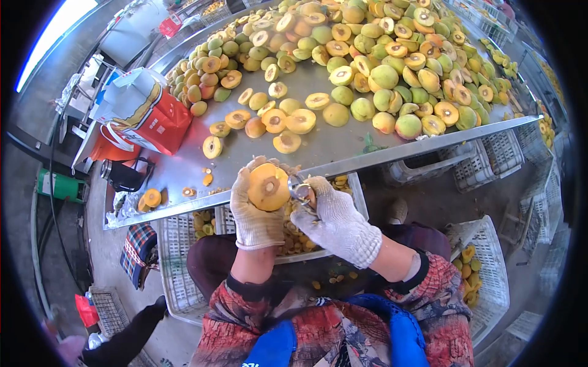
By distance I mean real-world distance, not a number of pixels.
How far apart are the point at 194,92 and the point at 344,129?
0.502m

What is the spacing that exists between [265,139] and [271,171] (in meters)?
0.232

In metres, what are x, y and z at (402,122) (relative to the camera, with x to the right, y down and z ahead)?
(0.254, -0.133, 0.349)

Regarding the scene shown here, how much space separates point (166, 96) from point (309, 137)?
42.9cm

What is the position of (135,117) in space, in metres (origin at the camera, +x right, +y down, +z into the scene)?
(-0.415, -0.173, 0.356)

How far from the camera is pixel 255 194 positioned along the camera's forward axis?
26.6 cm

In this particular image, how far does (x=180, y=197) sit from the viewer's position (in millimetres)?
497

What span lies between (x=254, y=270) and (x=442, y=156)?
2.859ft

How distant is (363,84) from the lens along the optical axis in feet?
1.355

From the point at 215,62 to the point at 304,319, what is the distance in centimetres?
71.1

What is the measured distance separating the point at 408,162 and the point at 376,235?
2.251 ft

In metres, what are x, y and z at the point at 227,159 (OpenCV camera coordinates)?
(-0.168, -0.061, 0.484)

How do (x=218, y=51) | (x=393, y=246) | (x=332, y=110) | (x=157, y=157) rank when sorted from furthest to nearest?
(x=157, y=157), (x=218, y=51), (x=332, y=110), (x=393, y=246)

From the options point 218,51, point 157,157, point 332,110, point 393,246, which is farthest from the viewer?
point 157,157

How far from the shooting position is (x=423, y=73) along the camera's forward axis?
12.02 inches

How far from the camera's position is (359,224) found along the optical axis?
0.217m

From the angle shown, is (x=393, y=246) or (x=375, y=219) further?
(x=375, y=219)

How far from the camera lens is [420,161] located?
71.7 cm

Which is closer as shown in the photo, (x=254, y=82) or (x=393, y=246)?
(x=393, y=246)

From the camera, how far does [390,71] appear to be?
335 mm

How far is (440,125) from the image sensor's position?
32.2 centimetres

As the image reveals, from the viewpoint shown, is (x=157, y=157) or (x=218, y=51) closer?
(x=218, y=51)

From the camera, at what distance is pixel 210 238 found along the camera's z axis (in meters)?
0.421
